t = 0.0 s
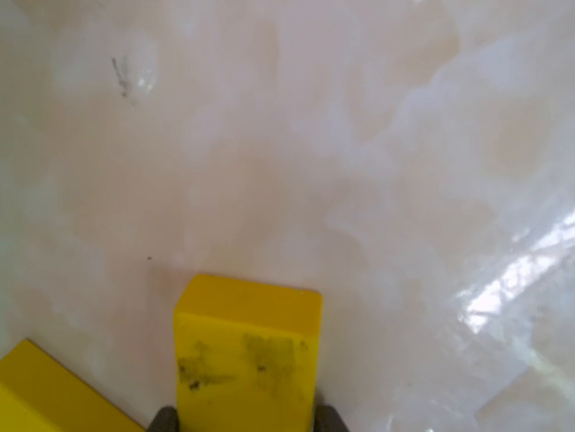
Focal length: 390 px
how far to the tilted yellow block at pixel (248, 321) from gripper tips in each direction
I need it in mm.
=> Left by 0 mm; up by 32 mm; back by 1 mm
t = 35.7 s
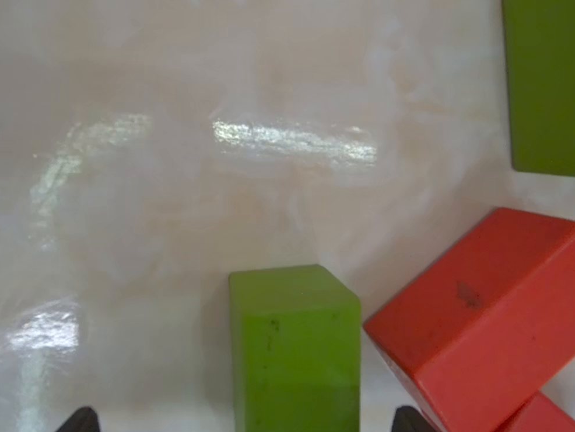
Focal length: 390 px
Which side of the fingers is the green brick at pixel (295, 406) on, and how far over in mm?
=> Right by 11 mm
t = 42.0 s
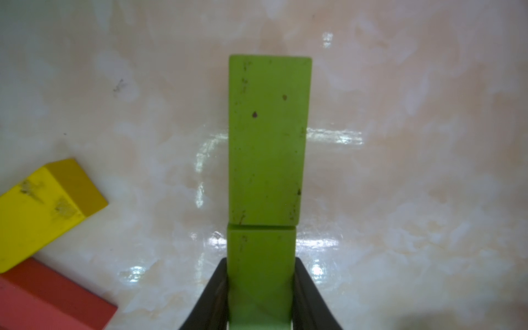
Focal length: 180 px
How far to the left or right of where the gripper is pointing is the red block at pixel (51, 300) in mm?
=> Left by 118 mm
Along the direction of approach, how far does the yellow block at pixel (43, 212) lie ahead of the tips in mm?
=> Roughly 9 mm
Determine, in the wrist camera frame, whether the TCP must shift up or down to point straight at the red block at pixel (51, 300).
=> Down
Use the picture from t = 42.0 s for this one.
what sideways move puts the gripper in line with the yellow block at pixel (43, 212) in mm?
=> Left by 108 mm
